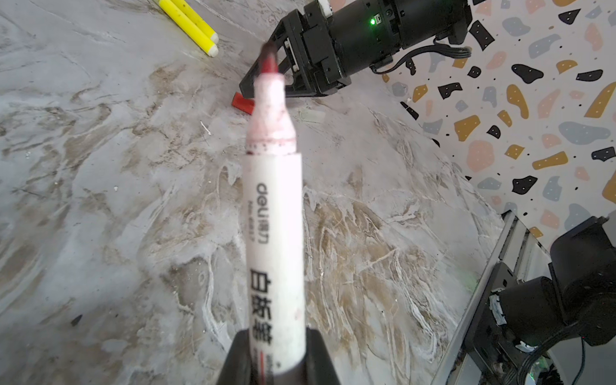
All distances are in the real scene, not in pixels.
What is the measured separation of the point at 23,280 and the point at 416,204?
43.3 cm

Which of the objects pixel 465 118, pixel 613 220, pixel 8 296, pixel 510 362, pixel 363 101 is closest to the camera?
pixel 8 296

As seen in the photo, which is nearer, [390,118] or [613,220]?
[613,220]

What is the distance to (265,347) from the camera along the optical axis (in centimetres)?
6.6

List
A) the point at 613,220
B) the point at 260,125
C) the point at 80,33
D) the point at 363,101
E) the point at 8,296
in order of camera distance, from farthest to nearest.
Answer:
the point at 363,101, the point at 613,220, the point at 80,33, the point at 8,296, the point at 260,125

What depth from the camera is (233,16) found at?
45.8 centimetres

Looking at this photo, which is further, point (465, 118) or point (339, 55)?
point (465, 118)

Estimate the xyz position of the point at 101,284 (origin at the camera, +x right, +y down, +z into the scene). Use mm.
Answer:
(-131, 54, 174)

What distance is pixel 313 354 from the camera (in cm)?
7.1

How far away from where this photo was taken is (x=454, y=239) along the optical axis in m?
0.452

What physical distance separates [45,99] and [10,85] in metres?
0.024

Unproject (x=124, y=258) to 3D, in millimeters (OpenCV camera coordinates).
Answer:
(-126, 42, 189)

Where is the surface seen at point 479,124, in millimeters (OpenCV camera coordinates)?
(355, -133, 639)

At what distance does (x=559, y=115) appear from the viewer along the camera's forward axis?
563 millimetres

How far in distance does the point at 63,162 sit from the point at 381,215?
331 mm

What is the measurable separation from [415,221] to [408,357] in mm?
178

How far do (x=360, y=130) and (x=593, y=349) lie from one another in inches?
18.86

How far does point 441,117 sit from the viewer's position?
0.677m

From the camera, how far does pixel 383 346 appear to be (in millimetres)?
273

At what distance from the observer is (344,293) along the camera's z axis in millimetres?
280

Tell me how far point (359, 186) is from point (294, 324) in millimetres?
331

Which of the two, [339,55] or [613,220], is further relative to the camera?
[613,220]

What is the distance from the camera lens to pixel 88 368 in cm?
15.2
